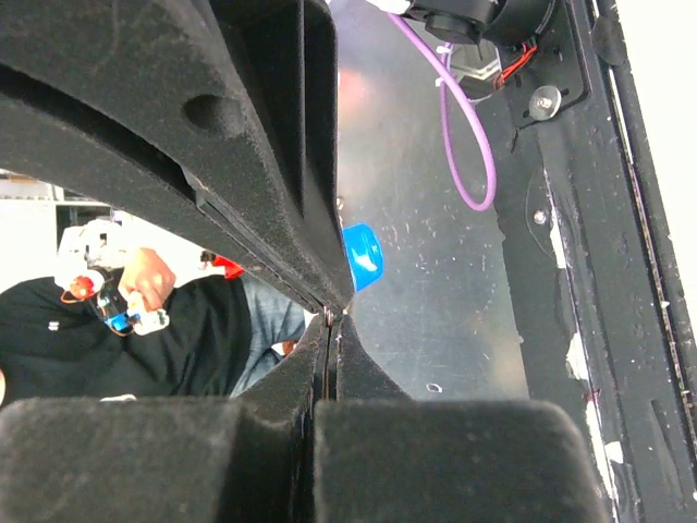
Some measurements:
How far is point [377, 359] beyond point [639, 156] as seen from the camera? Answer in inches. Answer in a sentence.
Point [377, 359] is farther from the camera than point [639, 156] by 11.7 inches.
Compute the depth of point [20, 362] in camera coordinates. Answer in inches. Tell me briefly.
Measured from the camera, point [20, 362] is 34.3 inches away.
What is the distance between the camera and point [219, 350]? Answer in inches. Tell me briefly.
The camera is separated from point [219, 350] by 41.5 inches.
What's the depth of point [197, 394] in this frame? Answer in inches. Tell me briefly.
The depth of point [197, 394] is 41.2 inches.
Tell me the distance from the camera to point [635, 43]. Answer in inches. Tell me briefly.
Point [635, 43] appears at a camera distance of 12.6 inches.
What's the depth of point [662, 284] in this frame? Answer in inches. Answer in a sentence.
From the viewpoint of this photo, point [662, 284] is 12.4 inches away.
